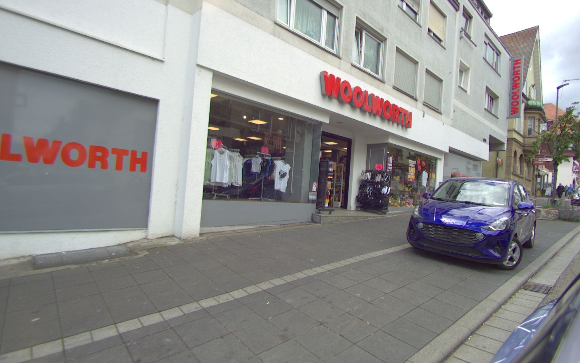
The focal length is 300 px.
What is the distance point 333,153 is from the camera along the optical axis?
56.1 feet

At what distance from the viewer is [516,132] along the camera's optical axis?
74.5 feet

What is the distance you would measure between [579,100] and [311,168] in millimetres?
11726

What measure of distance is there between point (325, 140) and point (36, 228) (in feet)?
39.8

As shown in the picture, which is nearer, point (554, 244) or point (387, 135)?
point (554, 244)

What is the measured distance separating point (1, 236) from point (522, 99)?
29.8 metres

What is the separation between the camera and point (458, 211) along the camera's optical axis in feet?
17.1

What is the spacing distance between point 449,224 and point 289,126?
5417 mm

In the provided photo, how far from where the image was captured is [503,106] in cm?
1932

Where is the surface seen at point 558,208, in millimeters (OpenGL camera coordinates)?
(10547, -1124, -11606)

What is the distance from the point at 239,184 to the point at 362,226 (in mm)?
3735

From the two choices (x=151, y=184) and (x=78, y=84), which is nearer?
(x=78, y=84)

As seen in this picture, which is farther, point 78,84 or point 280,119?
point 280,119

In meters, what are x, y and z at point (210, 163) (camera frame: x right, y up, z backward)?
(-1.76, 0.32, -6.96)

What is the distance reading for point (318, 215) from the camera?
840 cm

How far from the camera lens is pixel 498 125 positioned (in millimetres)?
18727

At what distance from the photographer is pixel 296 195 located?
8829 millimetres

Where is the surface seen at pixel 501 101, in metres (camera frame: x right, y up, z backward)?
(13.70, 4.69, -19.06)

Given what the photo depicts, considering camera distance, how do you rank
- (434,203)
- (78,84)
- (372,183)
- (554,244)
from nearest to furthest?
(78,84), (434,203), (554,244), (372,183)

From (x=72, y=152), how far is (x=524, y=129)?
29934 millimetres

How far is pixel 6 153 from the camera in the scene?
176 inches

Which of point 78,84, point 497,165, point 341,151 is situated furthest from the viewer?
point 497,165

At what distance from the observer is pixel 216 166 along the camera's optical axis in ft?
22.5
